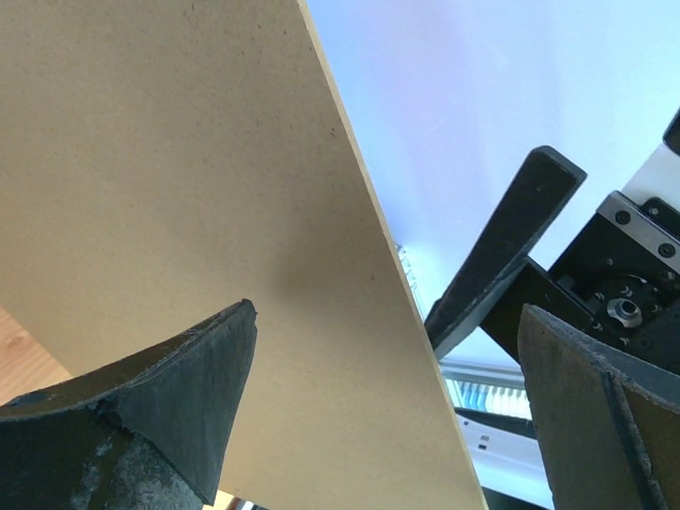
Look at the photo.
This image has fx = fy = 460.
pixel column 677, row 379/pixel column 67, row 157 farther from lens: Pixel column 67, row 157
pixel column 397, row 180 depth (from camera): 69 cm
pixel column 559, row 141 to pixel column 677, row 379 dist: 53 cm
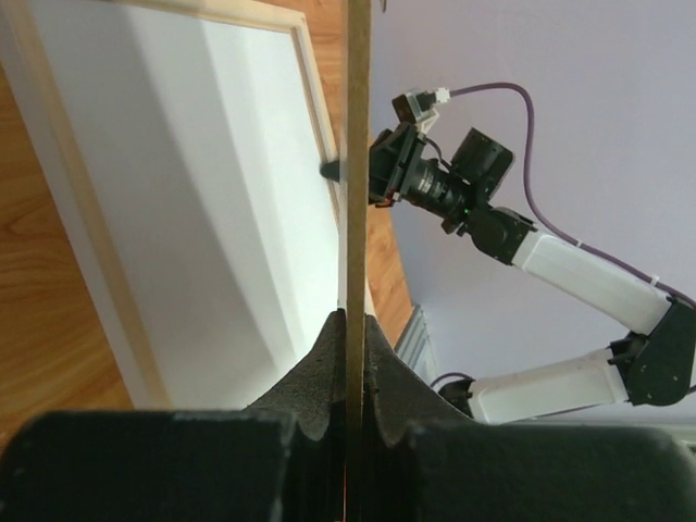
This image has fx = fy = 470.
pixel column 146, row 345/pixel column 293, row 394 farther from lens: Pixel column 146, row 345
pixel column 305, row 129 depth (from camera): 57 cm
pixel column 293, row 394 to pixel column 305, row 129 dist: 52 cm
